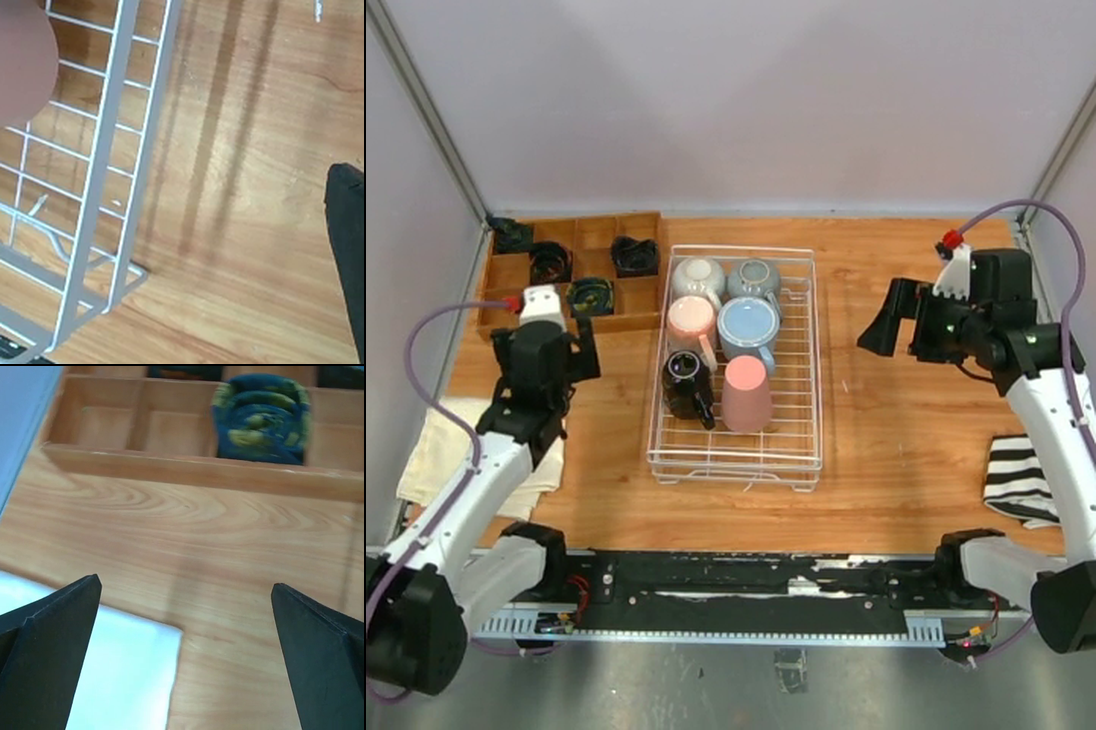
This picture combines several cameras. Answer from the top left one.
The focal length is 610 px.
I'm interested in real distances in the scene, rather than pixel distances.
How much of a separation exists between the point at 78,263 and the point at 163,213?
10.5cm

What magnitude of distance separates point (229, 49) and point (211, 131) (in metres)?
0.05

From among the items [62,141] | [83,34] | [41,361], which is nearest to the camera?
[83,34]

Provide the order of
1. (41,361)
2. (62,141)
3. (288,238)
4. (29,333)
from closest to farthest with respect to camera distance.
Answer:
(29,333)
(288,238)
(62,141)
(41,361)

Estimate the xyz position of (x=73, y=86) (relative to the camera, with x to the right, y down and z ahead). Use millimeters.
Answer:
(-74, -66, 414)

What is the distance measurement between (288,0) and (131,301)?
0.23m

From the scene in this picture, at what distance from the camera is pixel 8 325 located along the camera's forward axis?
1.087ft

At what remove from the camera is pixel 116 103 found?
28.7cm

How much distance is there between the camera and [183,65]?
0.38 m

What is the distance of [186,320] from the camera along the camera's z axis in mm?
415

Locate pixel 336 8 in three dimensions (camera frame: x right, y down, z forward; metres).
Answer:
(0.085, -0.096, 0.331)

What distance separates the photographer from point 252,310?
39.3cm

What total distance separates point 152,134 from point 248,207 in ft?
0.26

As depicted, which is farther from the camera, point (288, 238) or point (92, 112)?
point (92, 112)

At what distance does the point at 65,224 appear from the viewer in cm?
44.1

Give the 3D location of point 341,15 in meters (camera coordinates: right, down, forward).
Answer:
(0.088, -0.092, 0.330)

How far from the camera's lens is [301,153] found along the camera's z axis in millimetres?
357

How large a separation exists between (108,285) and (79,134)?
0.11 metres

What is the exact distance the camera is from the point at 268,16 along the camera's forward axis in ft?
1.14

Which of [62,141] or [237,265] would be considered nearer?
[237,265]

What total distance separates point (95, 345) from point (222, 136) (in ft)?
0.60

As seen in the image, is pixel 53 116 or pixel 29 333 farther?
pixel 53 116

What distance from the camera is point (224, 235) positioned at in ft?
1.28
